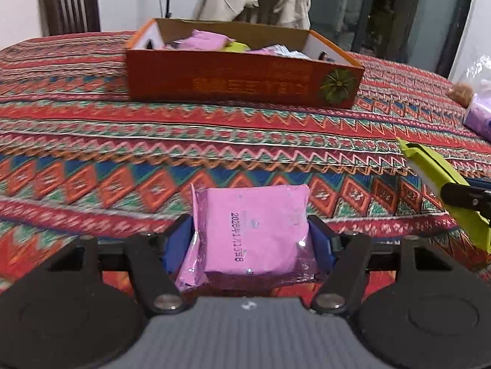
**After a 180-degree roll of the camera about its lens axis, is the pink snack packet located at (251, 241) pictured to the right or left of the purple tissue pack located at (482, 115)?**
right

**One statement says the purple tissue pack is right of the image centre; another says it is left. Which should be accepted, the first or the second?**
the first

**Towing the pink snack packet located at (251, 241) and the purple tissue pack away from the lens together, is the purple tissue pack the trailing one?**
no

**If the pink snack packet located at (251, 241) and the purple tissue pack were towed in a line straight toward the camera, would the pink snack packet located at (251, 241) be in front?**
yes

